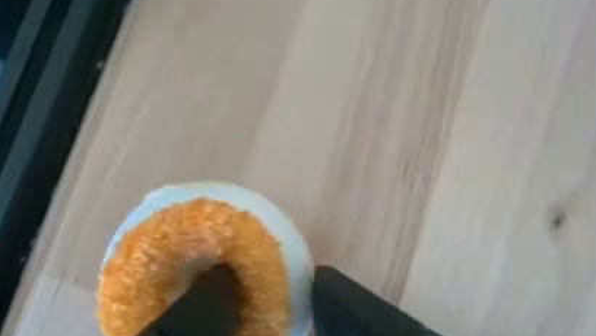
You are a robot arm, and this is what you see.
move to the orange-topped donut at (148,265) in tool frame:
Left: 0.028 m, up: 0.011 m, back: 0.006 m
